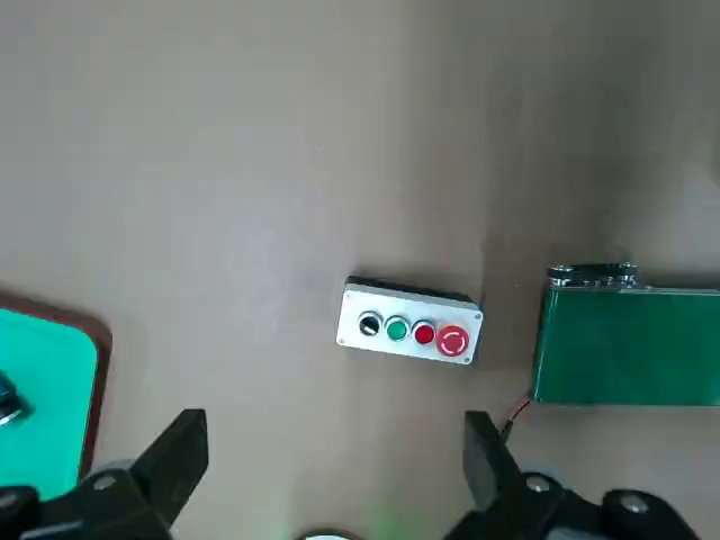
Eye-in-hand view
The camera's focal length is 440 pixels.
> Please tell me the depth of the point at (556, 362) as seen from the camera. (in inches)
21.7 inches
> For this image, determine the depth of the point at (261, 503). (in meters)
0.668 meters
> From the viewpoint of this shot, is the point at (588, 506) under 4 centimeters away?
no
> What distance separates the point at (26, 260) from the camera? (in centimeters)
56.8 centimeters
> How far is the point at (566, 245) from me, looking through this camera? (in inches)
22.6 inches
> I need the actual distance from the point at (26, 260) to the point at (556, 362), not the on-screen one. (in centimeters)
70.0 centimeters
